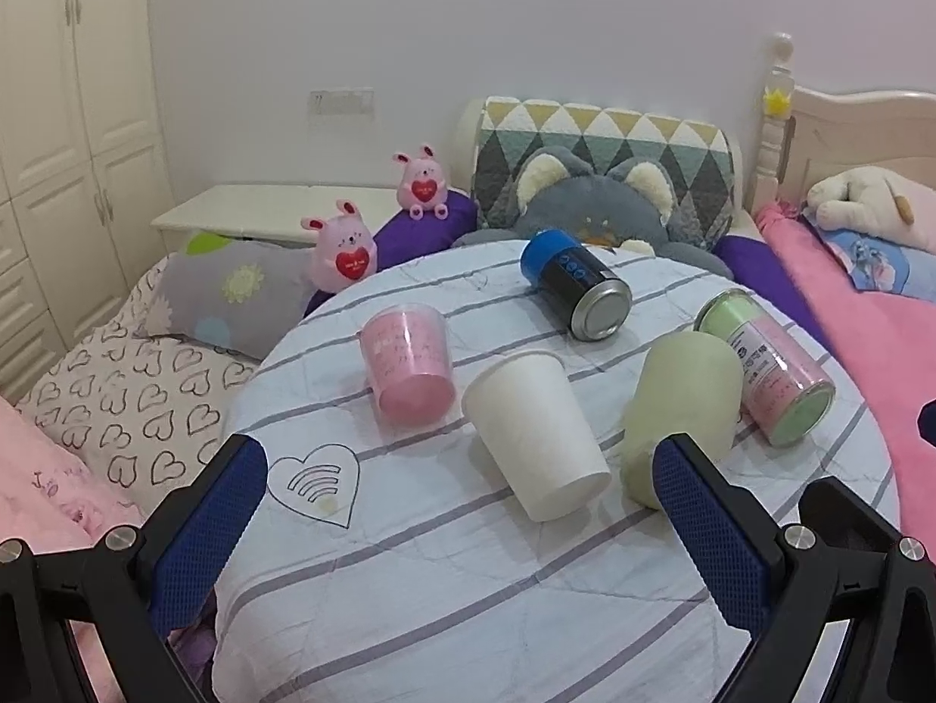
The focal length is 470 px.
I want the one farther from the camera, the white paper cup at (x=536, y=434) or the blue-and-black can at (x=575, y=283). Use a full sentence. Between the blue-and-black can at (x=575, y=283) and the white paper cup at (x=536, y=434), the one that lies farther from the camera is the blue-and-black can.
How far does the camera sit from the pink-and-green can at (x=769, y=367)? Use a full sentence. The camera sees the pink-and-green can at (x=769, y=367) at a depth of 0.284 metres.
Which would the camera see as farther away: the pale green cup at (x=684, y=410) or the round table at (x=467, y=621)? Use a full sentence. When the pale green cup at (x=684, y=410) and the round table at (x=467, y=621) are compared by camera distance, the farther is the pale green cup.
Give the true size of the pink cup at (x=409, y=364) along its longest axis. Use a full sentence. Along its longest axis, the pink cup at (x=409, y=364) measures 0.089 metres.
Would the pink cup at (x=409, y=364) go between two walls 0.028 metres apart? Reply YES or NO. NO.
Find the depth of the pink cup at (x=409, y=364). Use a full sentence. From the lens, the pink cup at (x=409, y=364) is about 0.306 metres away.
